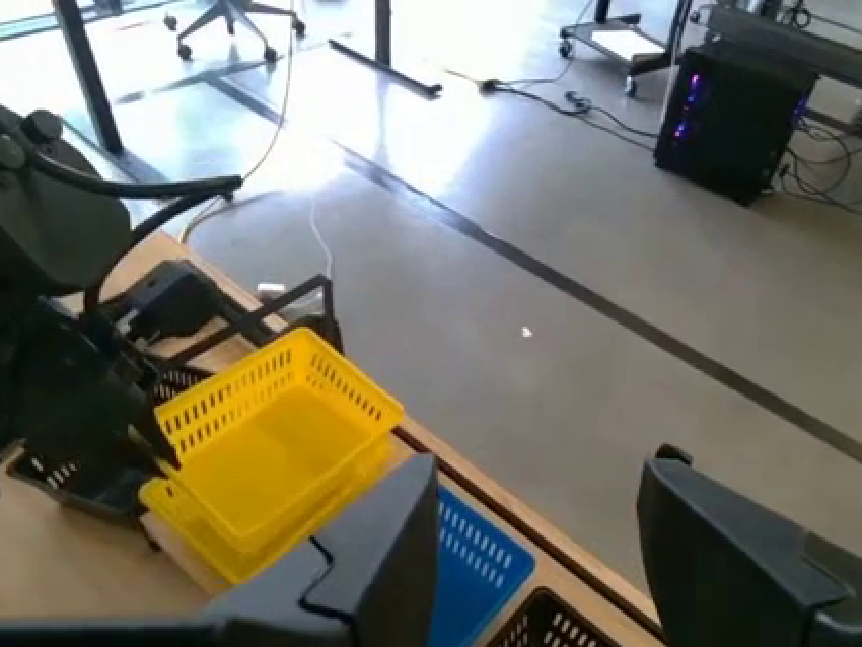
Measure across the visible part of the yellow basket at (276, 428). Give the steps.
Real span ≈ 19.1 cm
Edges: (169, 524), (358, 370)
Apparent span = sqrt((358 - 169)^2 + (524 - 370)^2) = 244 px
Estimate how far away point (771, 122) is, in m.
2.648
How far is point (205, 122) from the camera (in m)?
2.886
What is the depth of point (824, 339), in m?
2.294
